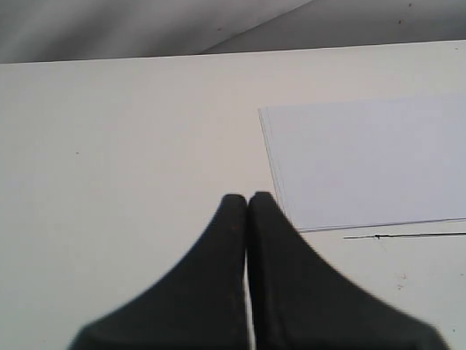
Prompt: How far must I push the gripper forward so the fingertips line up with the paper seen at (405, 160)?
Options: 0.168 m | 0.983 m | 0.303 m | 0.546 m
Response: 0.303 m

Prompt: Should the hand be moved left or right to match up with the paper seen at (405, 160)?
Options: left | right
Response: right

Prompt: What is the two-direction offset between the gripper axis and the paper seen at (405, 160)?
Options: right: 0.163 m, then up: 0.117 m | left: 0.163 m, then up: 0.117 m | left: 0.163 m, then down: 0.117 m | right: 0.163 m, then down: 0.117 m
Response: right: 0.163 m, then down: 0.117 m

